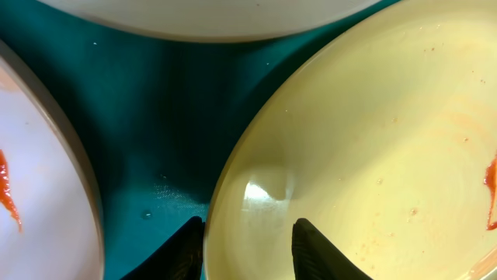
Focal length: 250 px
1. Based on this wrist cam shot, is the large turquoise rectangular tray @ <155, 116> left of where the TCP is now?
Yes.
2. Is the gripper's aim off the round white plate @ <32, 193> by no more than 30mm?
No.
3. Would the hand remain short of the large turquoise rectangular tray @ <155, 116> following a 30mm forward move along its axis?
No.
